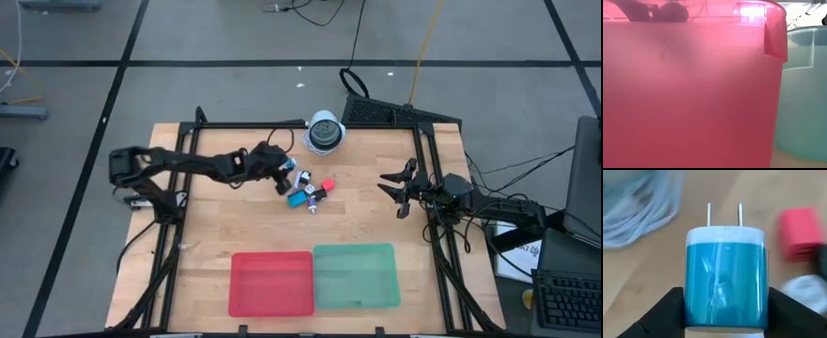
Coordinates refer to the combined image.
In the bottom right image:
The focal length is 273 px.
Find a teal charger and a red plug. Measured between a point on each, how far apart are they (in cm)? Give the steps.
Teal charger: at (726, 275), depth ≈ 9.0 cm
Red plug: at (798, 234), depth ≈ 23.7 cm
Difference in the image plane ≈ 8.3 cm
Depth difference = 23.7 − 9.0 = 14.7 cm
Distance = √(difference in the image plane² + depth difference²) = √(8.3² + 14.7²) = 16.9 cm
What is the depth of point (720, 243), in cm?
9.4
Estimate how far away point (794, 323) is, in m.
0.07
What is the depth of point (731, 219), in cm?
29.4
